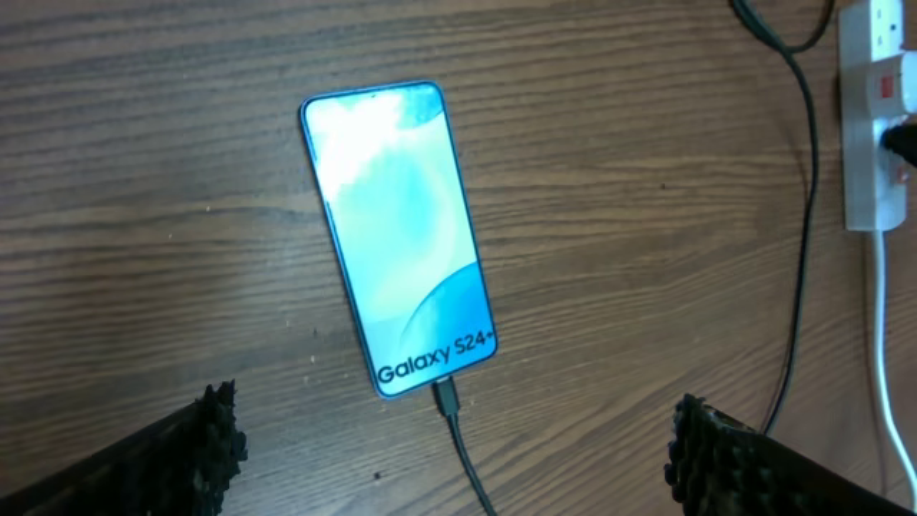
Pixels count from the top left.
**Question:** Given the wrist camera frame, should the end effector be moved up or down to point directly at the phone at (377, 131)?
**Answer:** up

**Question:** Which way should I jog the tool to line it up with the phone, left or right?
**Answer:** left

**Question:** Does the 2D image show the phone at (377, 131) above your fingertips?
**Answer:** yes

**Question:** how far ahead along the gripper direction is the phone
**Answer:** around 17.1 centimeters

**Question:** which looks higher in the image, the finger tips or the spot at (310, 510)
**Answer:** the finger tips

